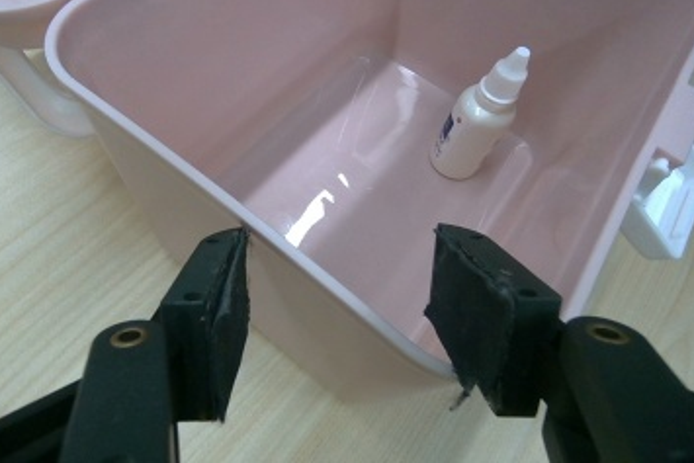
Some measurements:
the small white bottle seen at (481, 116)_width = 28 millimeters
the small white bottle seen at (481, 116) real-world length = 80 millimeters
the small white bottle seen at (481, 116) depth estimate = 218 millimeters
